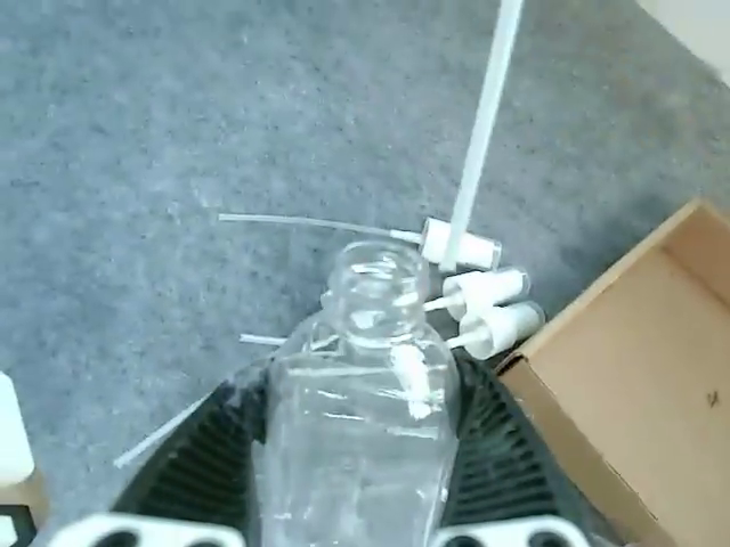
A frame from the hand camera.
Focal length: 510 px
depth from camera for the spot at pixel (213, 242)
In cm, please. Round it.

The camera is 26 cm from the spot at pixel (213, 242).

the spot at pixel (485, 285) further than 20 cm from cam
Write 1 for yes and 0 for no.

1

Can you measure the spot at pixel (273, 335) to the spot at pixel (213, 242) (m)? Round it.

Around 0.06 m.

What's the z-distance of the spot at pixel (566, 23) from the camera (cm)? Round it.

Close to 40 cm.

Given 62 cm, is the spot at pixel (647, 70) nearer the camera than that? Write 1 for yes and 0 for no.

1

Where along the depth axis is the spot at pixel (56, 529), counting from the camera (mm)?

194 mm, roughly.

